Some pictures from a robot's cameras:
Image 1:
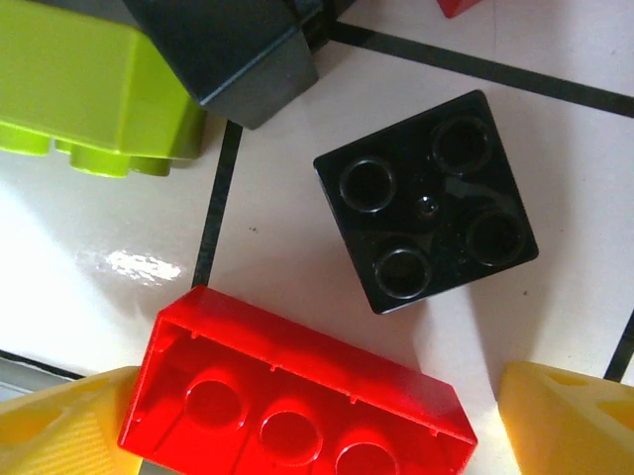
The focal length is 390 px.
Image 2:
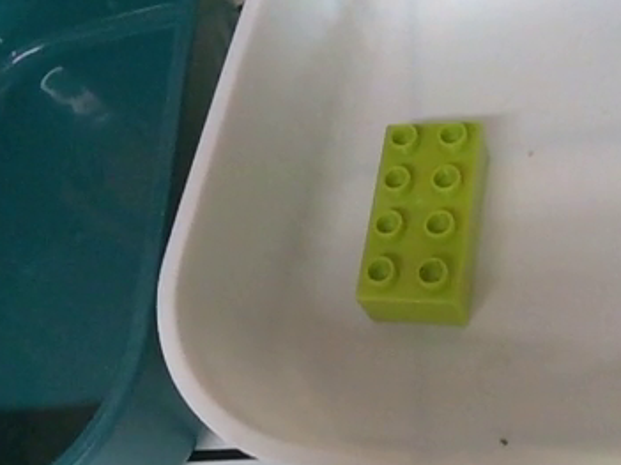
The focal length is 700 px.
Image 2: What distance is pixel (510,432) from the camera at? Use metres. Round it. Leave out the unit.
0.20
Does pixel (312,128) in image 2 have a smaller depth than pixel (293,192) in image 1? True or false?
False
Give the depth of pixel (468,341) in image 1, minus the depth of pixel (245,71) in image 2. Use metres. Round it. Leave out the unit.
-0.12
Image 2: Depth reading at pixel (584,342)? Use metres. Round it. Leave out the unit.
0.20
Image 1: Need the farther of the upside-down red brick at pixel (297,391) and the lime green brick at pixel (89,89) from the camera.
upside-down red brick
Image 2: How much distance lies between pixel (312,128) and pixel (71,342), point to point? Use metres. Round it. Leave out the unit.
0.12
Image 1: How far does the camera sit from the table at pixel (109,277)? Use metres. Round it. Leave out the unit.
0.10
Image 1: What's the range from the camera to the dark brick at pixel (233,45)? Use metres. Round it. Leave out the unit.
0.06
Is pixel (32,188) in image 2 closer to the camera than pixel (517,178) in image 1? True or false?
False
